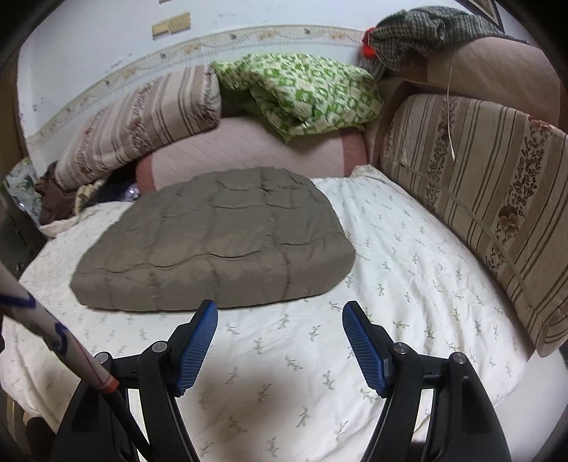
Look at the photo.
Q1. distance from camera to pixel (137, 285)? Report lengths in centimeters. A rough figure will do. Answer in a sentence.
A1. The estimated depth of pixel (137, 285) from the camera is 28 centimetres.

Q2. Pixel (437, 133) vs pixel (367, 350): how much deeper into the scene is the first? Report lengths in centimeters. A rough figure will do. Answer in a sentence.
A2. From the camera, pixel (437, 133) is more distant than pixel (367, 350) by 31 centimetres.

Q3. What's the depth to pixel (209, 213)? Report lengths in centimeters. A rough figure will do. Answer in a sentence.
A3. The distance between the lens and pixel (209, 213) is 35 centimetres.

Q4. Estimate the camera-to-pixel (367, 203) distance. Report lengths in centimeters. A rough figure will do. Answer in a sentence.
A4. Along the camera's viewing axis, pixel (367, 203) is 51 centimetres out.

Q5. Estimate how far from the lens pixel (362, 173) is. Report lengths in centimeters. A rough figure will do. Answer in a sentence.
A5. Seen from the camera, pixel (362, 173) lies at a depth of 65 centimetres.

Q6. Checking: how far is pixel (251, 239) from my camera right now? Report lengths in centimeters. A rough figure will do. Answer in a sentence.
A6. The distance from the camera to pixel (251, 239) is 31 centimetres.

